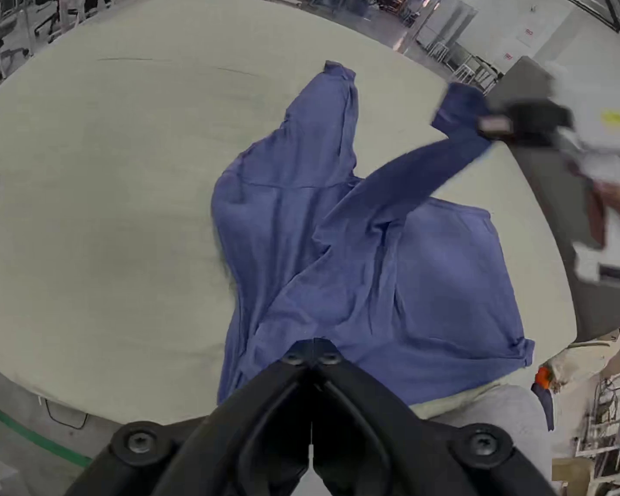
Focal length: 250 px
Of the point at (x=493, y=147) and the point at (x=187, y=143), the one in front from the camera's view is the point at (x=187, y=143).
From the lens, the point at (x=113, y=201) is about 227 mm away.
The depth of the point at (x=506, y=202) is 620 mm.
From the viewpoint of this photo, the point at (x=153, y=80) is 319 mm away.
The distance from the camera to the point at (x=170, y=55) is 365 mm.
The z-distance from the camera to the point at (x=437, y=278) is 362 mm.
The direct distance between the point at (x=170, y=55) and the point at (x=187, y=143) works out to 306 mm.
